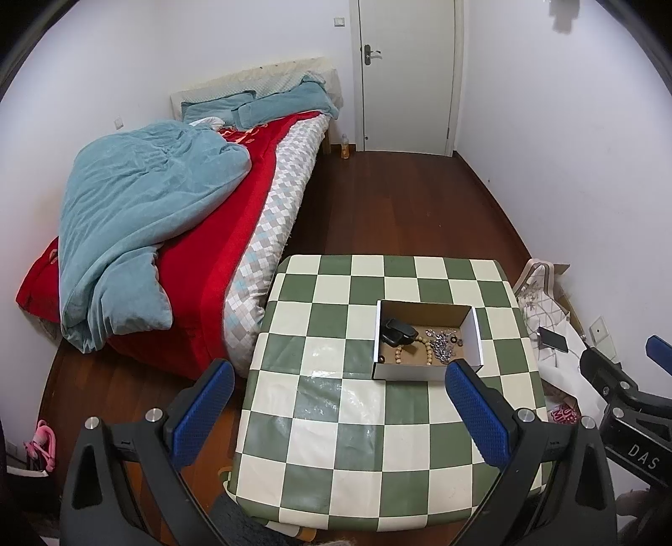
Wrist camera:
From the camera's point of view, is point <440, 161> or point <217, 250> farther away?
Point <440, 161>.
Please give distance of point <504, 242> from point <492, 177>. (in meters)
Around 0.52 m.
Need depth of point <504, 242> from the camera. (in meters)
Around 1.31 m.
